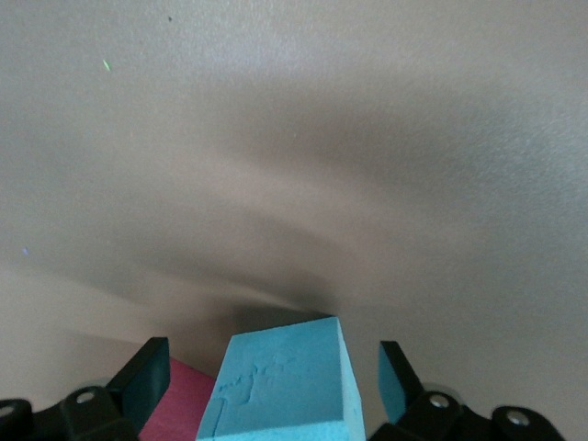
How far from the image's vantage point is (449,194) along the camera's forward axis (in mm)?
156

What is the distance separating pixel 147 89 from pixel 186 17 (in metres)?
0.033

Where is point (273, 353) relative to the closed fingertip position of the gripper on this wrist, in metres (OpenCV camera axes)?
(-0.001, 0.000, 0.007)

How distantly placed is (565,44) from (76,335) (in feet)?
0.887

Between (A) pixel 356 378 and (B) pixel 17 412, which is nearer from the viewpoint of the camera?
(B) pixel 17 412

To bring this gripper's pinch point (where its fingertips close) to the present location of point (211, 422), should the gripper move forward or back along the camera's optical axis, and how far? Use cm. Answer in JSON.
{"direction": "back", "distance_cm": 2.2}

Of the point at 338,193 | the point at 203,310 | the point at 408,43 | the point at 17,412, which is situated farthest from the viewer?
the point at 203,310

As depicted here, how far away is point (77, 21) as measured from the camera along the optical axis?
14.2 cm

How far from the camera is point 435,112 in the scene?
14.4cm

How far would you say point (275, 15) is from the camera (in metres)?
0.136

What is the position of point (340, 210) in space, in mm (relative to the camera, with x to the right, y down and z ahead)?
(20, -6, 162)

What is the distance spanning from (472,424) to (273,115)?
12.9 cm

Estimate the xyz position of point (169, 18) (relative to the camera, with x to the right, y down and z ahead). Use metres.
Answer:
(-0.050, -0.081, 0.139)

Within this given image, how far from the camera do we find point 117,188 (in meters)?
0.167

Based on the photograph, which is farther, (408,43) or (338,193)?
(338,193)

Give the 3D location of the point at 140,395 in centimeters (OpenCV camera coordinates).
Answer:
(-5.4, 5.9, 12.3)

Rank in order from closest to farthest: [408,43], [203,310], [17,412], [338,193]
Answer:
[17,412], [408,43], [338,193], [203,310]

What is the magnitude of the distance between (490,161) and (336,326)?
0.103m

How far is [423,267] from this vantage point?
0.169 metres

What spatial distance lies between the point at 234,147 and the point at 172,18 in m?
0.055

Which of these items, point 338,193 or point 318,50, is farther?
point 338,193

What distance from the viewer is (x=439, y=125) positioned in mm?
146

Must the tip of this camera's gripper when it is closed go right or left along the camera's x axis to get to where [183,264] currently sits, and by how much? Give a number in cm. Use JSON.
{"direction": "left", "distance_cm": 4.7}

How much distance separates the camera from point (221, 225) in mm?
169

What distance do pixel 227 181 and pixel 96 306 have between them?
106 mm

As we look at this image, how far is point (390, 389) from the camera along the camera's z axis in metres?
0.132

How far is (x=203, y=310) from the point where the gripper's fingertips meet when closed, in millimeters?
49
